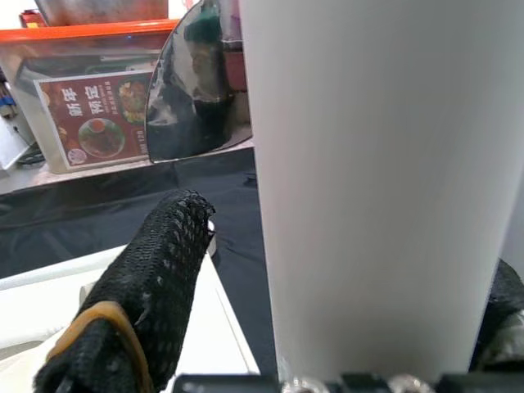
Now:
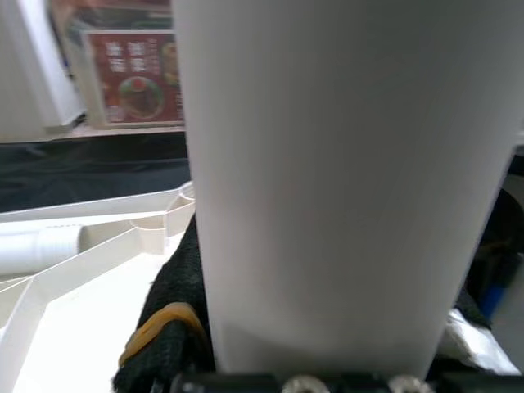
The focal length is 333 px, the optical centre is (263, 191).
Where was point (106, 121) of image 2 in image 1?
[67, 165]
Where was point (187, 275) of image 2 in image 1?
on the gripper
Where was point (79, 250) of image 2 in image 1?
hidden
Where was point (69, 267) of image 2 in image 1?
hidden
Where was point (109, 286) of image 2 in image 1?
hidden
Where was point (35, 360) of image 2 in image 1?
out of view
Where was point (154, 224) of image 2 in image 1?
hidden
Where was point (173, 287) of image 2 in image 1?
on the gripper
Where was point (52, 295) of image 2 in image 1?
hidden
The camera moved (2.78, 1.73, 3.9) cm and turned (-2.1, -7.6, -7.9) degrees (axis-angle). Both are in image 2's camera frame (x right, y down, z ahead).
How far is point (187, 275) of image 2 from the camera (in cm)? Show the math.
Same point in image 1: it moves with the camera, so can't triangulate
Estimated depth ≈ 6.9 cm
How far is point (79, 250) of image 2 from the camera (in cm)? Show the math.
Same point in image 1: hidden, so can't triangulate
Estimated depth ≈ 32.6 cm
